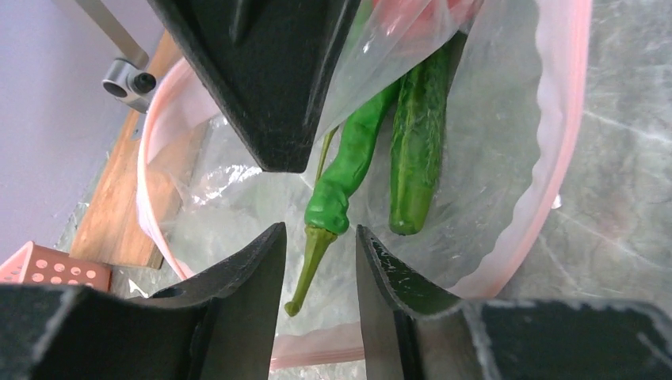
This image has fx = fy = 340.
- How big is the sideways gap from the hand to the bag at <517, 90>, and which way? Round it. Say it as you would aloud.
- eleven centimetres right
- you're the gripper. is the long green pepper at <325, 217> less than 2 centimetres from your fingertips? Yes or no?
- no
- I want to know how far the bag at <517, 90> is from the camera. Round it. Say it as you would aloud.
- twenty centimetres
